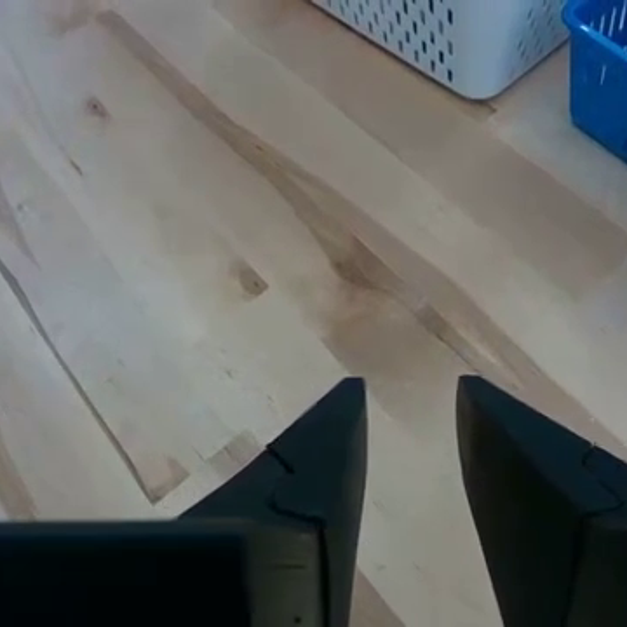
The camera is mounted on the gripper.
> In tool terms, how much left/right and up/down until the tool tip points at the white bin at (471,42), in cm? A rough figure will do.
Shift 3 centimetres right and 8 centimetres up.
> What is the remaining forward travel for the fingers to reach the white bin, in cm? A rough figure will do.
18 centimetres forward.
